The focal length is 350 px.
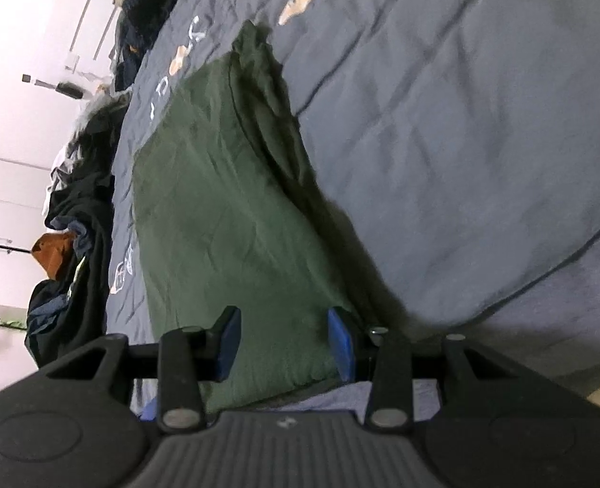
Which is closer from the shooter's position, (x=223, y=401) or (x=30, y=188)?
(x=223, y=401)

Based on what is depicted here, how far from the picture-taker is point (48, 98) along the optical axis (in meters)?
1.69

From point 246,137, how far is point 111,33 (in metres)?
1.85

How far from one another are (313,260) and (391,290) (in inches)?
1.56

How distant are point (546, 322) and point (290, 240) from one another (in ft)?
0.41

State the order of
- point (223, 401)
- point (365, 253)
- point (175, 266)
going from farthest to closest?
point (175, 266) → point (223, 401) → point (365, 253)

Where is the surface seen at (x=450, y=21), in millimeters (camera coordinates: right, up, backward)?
(74, 106, -135)

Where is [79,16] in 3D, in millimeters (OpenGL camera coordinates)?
(-1142, 1174, -1287)

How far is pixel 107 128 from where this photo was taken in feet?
2.61

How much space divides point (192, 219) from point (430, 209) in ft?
0.63

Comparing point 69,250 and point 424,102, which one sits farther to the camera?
point 69,250

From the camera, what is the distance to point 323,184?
200mm

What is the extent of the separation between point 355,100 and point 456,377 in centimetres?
16.0

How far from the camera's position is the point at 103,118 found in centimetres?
79.0

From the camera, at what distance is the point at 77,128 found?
80.2 centimetres

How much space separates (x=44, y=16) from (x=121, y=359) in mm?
2118

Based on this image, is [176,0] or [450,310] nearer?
[450,310]

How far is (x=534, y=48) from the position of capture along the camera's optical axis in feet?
0.34

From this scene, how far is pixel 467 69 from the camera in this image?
0.426 ft

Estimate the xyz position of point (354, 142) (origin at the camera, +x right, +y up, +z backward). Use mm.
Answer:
(30, 54, -184)

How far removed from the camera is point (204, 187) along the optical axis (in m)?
0.26

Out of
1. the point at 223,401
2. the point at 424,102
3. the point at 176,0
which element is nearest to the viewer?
the point at 424,102

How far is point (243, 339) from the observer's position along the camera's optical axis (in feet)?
0.70
